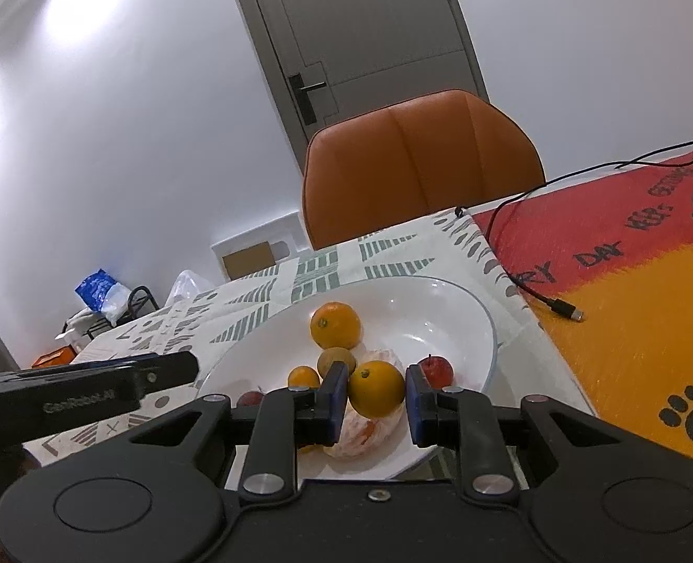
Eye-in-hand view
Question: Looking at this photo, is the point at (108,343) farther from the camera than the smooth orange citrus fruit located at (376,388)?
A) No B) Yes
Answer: B) Yes

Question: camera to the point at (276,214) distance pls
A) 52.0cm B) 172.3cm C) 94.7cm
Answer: B) 172.3cm

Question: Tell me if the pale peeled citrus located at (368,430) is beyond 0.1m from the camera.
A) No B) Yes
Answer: B) Yes

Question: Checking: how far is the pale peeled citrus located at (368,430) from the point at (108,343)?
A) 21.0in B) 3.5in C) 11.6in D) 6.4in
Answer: A) 21.0in

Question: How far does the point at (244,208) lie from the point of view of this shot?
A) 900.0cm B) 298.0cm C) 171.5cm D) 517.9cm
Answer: C) 171.5cm

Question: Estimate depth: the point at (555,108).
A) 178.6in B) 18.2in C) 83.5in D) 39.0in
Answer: D) 39.0in

